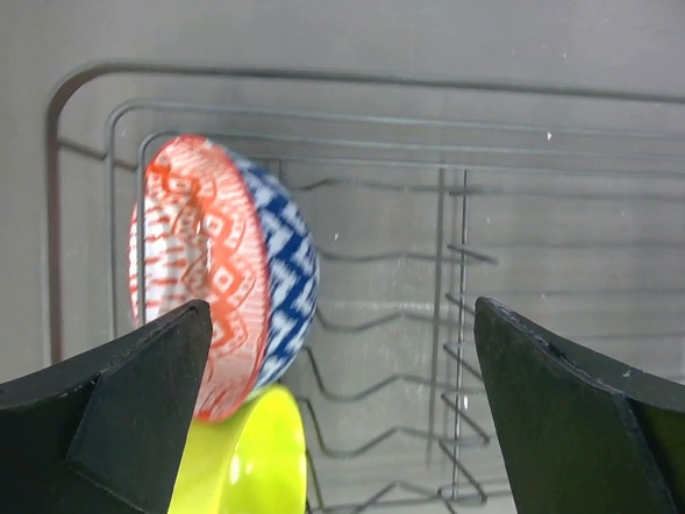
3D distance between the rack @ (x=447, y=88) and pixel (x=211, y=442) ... 9.3 inches.
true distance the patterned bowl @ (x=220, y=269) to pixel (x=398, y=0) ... 8.2 inches.
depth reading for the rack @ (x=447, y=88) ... 11.1 inches.
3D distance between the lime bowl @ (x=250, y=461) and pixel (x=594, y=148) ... 11.5 inches.
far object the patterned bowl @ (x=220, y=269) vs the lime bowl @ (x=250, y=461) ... The lime bowl.
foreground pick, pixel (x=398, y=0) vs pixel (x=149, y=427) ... Pixel (x=149, y=427).
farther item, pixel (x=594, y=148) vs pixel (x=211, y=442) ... Pixel (x=594, y=148).
